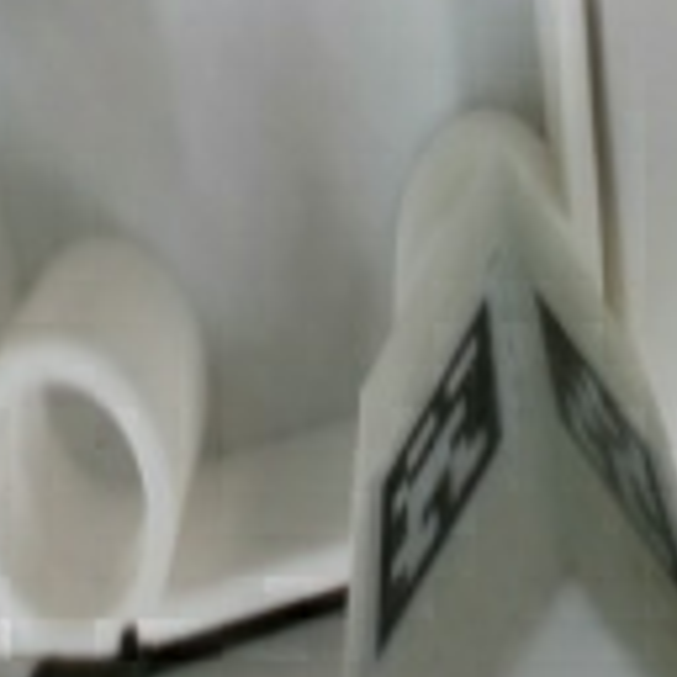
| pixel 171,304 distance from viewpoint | 6.1 inches. |
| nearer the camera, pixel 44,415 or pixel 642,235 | Pixel 642,235. |
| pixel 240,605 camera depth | 5.7 inches. |
